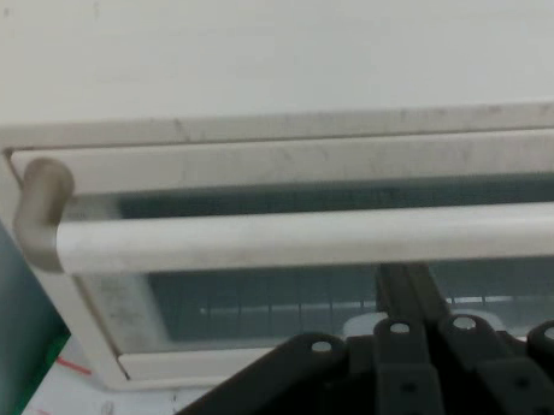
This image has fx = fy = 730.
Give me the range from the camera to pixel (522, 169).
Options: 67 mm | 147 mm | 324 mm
324 mm
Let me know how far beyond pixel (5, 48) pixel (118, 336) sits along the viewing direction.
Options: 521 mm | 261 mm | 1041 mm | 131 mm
131 mm
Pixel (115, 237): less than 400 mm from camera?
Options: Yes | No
Yes
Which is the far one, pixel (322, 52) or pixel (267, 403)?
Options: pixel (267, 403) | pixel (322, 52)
pixel (322, 52)
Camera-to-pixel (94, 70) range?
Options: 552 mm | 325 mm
325 mm
